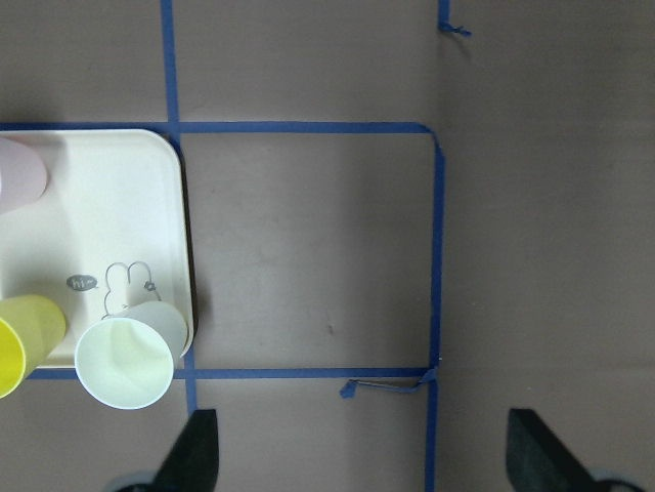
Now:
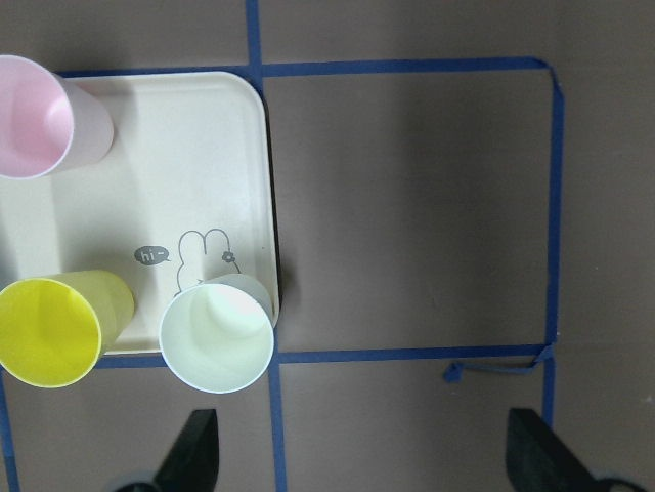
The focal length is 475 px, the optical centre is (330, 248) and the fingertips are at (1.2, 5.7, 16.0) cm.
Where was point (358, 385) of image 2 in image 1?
[265, 399]
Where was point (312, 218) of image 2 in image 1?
[224, 255]
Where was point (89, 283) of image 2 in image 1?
[18, 310]
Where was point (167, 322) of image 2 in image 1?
[83, 347]
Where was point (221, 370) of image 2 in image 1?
[133, 388]
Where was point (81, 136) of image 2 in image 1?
[15, 182]
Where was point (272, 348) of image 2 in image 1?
[174, 371]
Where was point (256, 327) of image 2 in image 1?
[162, 352]
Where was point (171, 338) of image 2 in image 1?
[87, 361]
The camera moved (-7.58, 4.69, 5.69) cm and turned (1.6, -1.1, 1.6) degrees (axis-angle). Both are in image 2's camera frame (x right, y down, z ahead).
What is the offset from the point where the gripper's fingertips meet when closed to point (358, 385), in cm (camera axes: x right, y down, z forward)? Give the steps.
Same point in image 1: (265, 399)
Lens distortion: small
Corrected for the turn = (265, 399) rotated by (-1.6, 1.1, -1.6) degrees = (278, 415)
Shift in x = 278 − 358 = -80 px
Pixels from centre = 278 − 330 = -52 px
Depth = (focal length × move right − pixels from centre × move ahead) ÷ shift = (475 × (-7.58) − (-52) × 5.69) ÷ (-80) = (-3600.5 − (-295.88)) ÷ (-80) = -3304.62 ÷ (-80) = 41.3 cm
Right of the camera = (x − centre x) × depth ÷ focal length = (358 − 330) × 41.3 ÷ 475 = 2.4 cm
Down from the camera = (y − centre y) × depth ÷ focal length = (385 − 248) × 41.3 ÷ 475 = 11.9 cm
From the fingertips = (right, down, depth) − fingertips = (2.4, 11.9, 41.3) − (1.2, 5.7, 16.0) = (1.2, 6.2, 25.3) cm
If I closed now, would that point be between the fingertips? no
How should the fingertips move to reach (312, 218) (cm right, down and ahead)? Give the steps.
Same point in image 1: (224, 255)
Lens distortion: small
Corrected for the turn = (224, 255) rotated by (-1.6, 1.1, -1.6) degrees = (234, 271)
Shift in x = 234 − 312 = -78 px
Pixels from centre = 234 − 330 = -96 px
Depth = (focal length × move right − pixels from centre × move ahead) ÷ shift = (475 × (-7.58) − (-96) × 5.69) ÷ (-78) = (-3600.5 − (-546.24)) ÷ (-78) = -3054.26 ÷ (-78) = 39.2 cm
Right of the camera = (x − centre x) × depth ÷ focal length = (312 − 330) × 39.2 ÷ 475 = -1.5 cm
Down from the camera = (y − centre y) × depth ÷ focal length = (218 − 248) × 39.2 ÷ 475 = -2.5 cm
From the fingertips = (right, down, depth) − fingertips = (-1.5, -2.5, 39.2) − (1.2, 5.7, 16.0) = (-2.7, -8.2, 23.2) cm
If I closed now, would that point be between the fingertips? no
